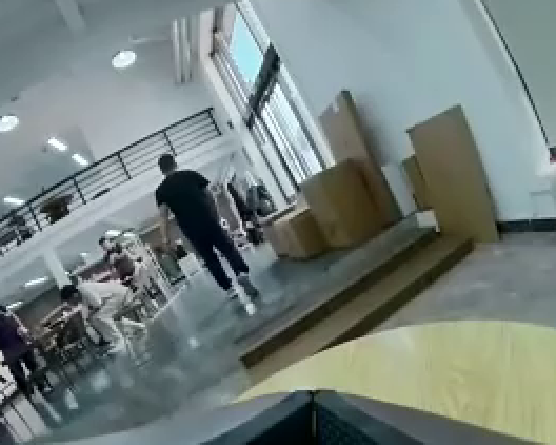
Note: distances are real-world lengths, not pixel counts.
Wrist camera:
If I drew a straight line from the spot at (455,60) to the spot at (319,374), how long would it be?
around 204 cm
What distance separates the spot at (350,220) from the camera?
around 266 cm
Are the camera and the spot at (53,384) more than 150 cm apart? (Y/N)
Y
